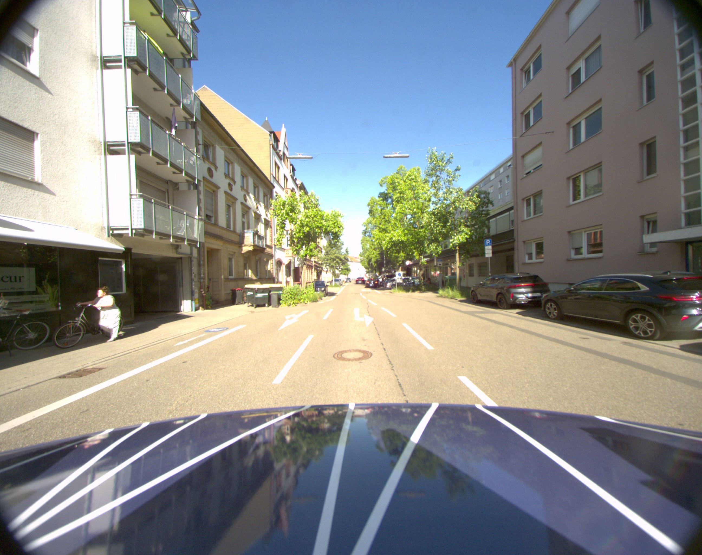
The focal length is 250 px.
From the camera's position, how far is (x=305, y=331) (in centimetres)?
799

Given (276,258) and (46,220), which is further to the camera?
(276,258)

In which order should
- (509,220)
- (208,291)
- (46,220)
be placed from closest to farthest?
(46,220) → (208,291) → (509,220)

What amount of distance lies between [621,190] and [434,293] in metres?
13.6

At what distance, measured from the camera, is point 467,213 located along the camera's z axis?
18.7 m

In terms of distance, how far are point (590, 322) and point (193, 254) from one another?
16099mm

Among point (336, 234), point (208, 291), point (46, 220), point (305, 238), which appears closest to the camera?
point (46, 220)

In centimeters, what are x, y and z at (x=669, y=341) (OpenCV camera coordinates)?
(750, 144, 582)

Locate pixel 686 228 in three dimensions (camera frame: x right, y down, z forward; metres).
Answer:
(11.31, -1.76, 8.33)

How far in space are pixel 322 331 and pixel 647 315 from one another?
26.3 feet

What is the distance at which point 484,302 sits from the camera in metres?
13.0

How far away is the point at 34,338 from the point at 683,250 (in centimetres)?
1911

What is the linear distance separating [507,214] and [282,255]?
22437 mm

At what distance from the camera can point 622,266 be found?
10045 mm

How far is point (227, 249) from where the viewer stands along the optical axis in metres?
15.9

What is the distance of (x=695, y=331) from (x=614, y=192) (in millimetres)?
8245

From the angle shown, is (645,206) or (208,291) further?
(208,291)

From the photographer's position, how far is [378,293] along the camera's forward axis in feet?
81.4

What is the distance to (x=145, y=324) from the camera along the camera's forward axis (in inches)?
383

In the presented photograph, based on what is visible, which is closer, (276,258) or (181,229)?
(181,229)

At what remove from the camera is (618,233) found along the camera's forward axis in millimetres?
10177

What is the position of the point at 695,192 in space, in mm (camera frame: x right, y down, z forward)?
(11472, -2918, 8250)

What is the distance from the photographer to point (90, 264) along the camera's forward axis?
7.63 metres
